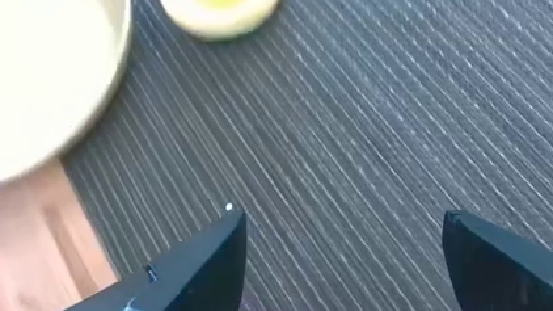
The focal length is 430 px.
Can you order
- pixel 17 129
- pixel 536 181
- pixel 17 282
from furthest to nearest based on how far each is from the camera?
pixel 17 129 > pixel 17 282 > pixel 536 181

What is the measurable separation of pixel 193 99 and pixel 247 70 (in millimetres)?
39

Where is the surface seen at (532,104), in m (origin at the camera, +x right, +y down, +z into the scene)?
(0.139, -0.028, 0.219)

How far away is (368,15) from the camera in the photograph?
0.26m

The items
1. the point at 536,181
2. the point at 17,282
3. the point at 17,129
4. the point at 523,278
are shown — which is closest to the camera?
the point at 523,278

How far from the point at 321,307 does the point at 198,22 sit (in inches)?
7.13

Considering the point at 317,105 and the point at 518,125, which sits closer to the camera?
the point at 518,125

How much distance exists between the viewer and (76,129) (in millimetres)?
270

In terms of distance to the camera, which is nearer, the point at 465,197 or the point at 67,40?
the point at 465,197

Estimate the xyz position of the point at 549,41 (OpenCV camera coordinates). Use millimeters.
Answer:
(153, -64, 225)

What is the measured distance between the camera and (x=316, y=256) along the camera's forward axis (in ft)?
0.76

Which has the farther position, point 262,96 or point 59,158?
point 59,158

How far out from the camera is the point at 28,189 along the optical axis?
0.978 feet

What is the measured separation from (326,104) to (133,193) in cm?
13.3

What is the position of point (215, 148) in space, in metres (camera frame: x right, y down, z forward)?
(-0.037, -0.004, 0.266)

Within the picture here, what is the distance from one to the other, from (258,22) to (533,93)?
0.17 m

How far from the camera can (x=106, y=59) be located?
298mm

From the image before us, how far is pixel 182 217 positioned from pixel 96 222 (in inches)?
2.33

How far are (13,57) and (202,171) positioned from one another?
0.18 m

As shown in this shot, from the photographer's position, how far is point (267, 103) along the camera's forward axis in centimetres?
26.4

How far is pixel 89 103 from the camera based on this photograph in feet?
0.96

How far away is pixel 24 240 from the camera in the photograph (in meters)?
0.29

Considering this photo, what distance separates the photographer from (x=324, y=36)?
0.27 metres
